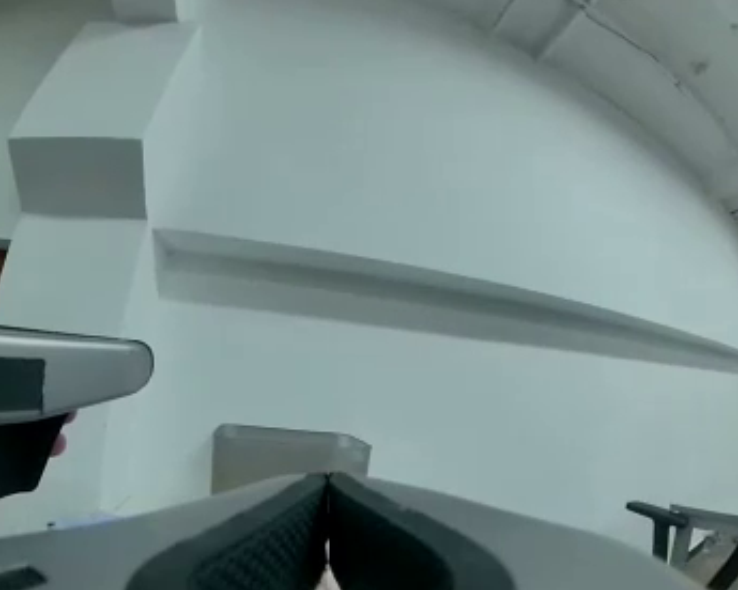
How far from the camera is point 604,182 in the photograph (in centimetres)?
141.9

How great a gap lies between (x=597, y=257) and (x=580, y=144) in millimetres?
663

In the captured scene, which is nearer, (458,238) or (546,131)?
(458,238)

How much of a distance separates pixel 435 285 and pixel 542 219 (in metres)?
0.517

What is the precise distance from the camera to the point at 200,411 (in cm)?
76.8

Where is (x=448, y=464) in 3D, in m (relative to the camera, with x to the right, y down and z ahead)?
(0.263, 0.537, 0.946)

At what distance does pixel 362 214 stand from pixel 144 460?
36.19 inches

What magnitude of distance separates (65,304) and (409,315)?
3.179ft

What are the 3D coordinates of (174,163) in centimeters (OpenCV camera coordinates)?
(-53.1, -37.9, 77.7)

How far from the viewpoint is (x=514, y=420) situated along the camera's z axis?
1065mm

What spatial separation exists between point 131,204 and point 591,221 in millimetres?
1657

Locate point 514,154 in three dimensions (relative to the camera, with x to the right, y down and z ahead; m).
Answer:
(0.588, -0.563, 1.221)

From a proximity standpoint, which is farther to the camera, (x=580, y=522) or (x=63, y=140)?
(x=580, y=522)

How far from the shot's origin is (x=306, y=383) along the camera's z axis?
885 millimetres

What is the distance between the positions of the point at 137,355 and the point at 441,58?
5.451 feet

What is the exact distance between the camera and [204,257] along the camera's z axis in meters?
0.889

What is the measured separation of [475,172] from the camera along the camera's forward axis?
1.111 meters

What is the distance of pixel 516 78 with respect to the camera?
1449 mm

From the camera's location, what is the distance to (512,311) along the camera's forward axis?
3.888 ft

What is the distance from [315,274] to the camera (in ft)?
3.228

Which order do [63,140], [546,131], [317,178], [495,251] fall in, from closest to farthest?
[63,140] < [317,178] < [495,251] < [546,131]

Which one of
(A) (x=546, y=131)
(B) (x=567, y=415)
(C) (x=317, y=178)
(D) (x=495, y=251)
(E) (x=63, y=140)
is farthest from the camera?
(A) (x=546, y=131)

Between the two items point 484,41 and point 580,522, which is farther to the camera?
point 484,41
